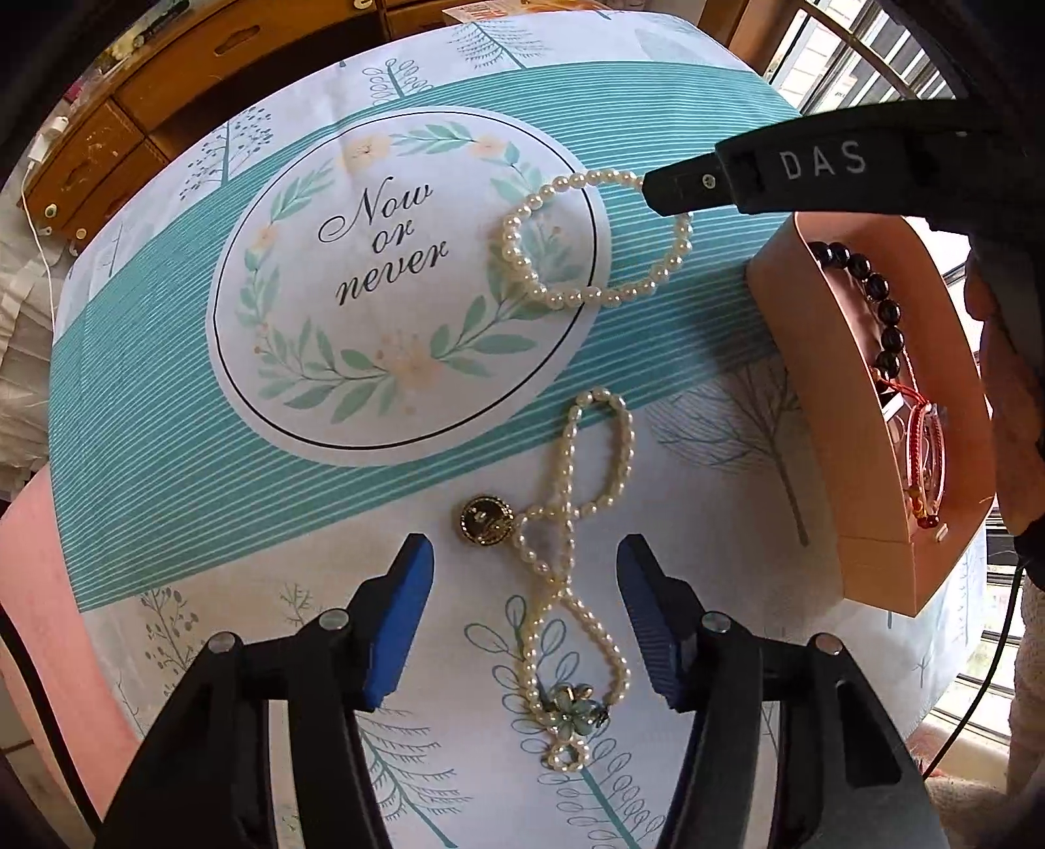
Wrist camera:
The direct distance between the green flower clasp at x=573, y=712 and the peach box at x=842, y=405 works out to 16.5 cm.
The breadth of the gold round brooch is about 2.0 cm.
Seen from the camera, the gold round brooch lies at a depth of 14.1 cm.
